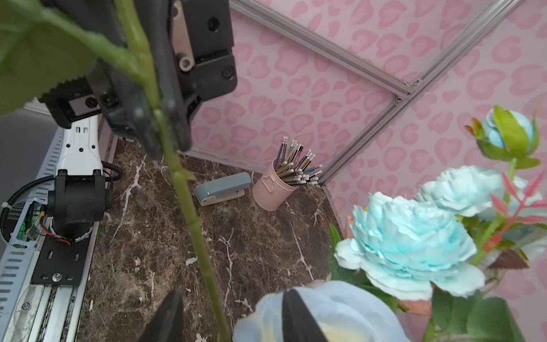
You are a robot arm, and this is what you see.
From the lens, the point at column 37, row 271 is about 38.9 centimeters away.
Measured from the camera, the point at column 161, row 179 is 63.6 centimeters away.
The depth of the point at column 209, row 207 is 67.4 centimeters.
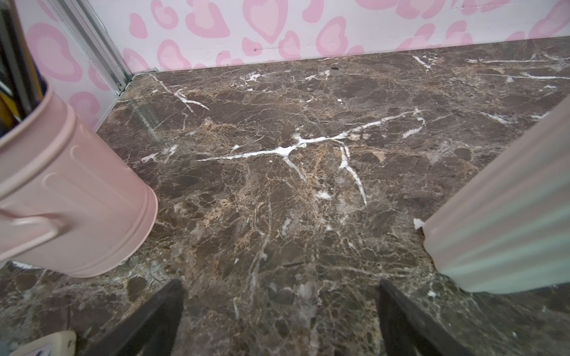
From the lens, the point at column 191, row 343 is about 13.3 centimeters away.
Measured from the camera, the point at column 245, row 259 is 16.1 centimeters away.
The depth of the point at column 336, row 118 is 24.9 centimeters.
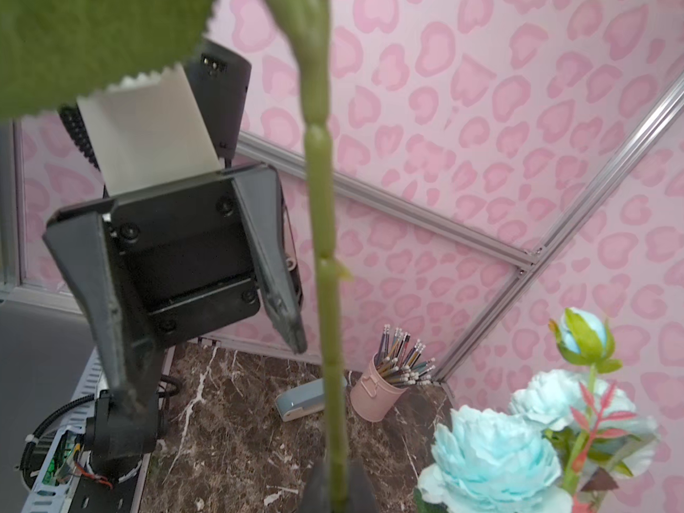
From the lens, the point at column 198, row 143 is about 16.6 centimeters away.
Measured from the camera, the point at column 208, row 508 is 49.4 centimeters away.
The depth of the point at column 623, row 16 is 61.1 centimeters.
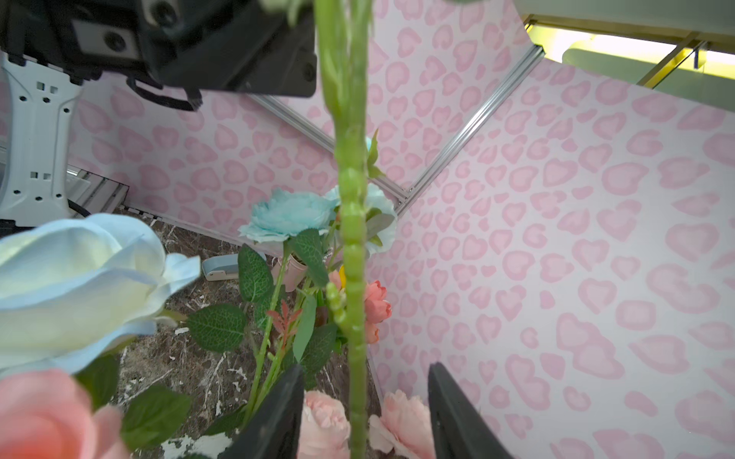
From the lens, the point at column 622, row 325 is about 46.8 centimeters away.
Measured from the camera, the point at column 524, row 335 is 57.0 centimeters away.
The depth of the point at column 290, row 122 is 65.6 centimeters.
